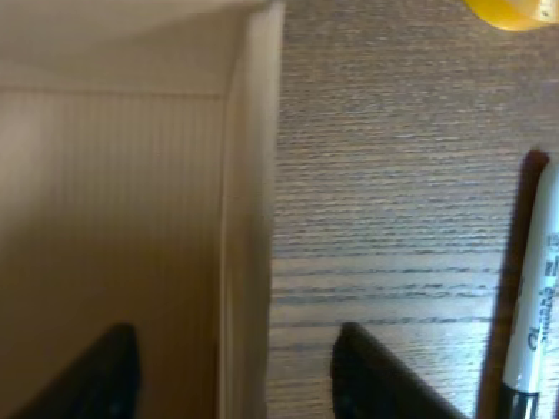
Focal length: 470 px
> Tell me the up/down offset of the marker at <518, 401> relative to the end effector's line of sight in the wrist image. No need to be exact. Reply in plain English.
From the hand camera's perspective, the marker at <518, 401> is offset from the gripper centerline by 8 centimetres down.
